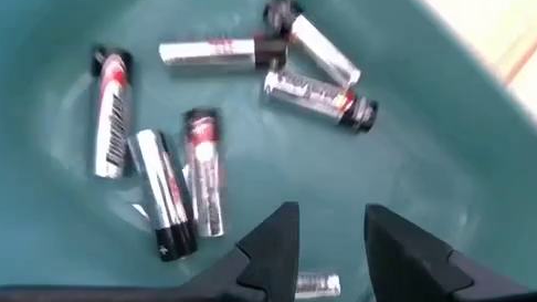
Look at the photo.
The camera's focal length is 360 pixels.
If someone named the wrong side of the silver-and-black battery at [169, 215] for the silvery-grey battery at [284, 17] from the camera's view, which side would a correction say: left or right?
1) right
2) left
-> 1) right
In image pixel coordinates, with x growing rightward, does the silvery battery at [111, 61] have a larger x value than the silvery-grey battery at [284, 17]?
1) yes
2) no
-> 2) no
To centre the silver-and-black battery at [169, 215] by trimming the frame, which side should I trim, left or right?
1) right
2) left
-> 1) right
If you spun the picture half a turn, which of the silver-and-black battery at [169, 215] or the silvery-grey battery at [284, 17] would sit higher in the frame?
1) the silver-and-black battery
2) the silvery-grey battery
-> 1) the silver-and-black battery
